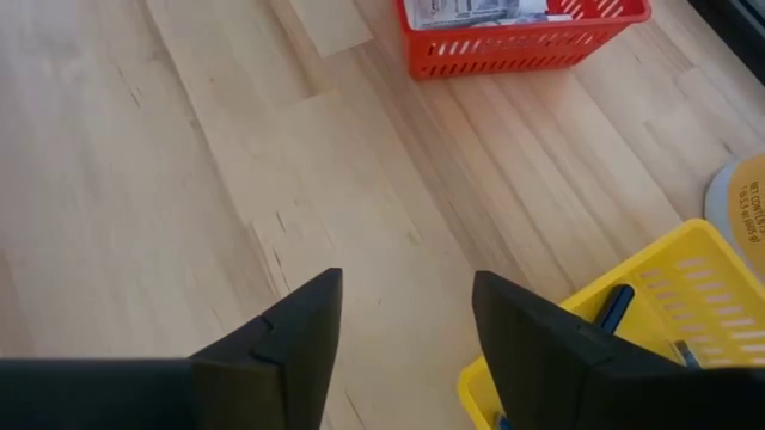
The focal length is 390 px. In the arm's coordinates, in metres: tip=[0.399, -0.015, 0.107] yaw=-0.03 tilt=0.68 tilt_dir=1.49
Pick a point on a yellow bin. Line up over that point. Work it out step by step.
Yellow bin: at (669, 269)
Spot straight below the gripper: (388, 313)
Offset right in the picture: about 0.154 m
Offset up in the picture: about 0.024 m
Picture right, in the arm's axes = (cos(yaw), sin(yaw)) = (cos(-0.03), sin(-0.03)) = (1.000, -0.030)
Picture up, in the arm's axes = (-sin(yaw), cos(yaw)) = (0.030, 1.000)
Move = offset right * picture right + offset up * picture up = 0.154 * (1.000, -0.030) + 0.024 * (0.030, 1.000) = (0.155, 0.019) m
New position = tip + move = (0.399, -0.015) + (0.155, 0.019) = (0.554, 0.004) m
Length of the move = sqrt(0.155^2 + 0.019^2) = 0.156 m
Lined up already (within 0.02 m)? 0.156 >= 0.02, so no
